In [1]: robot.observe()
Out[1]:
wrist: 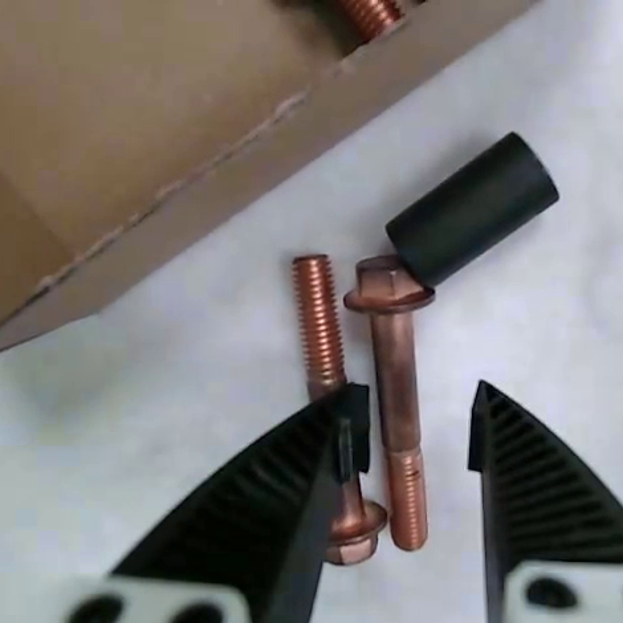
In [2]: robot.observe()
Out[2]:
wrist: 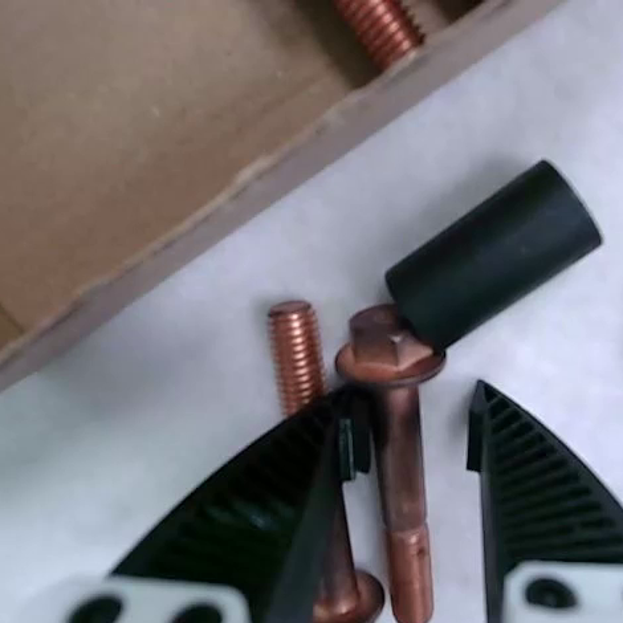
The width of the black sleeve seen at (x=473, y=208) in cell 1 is 0.018 m.
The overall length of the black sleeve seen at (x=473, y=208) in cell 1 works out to 0.036 m.
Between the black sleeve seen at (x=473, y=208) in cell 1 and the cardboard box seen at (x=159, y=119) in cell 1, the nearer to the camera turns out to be the black sleeve.
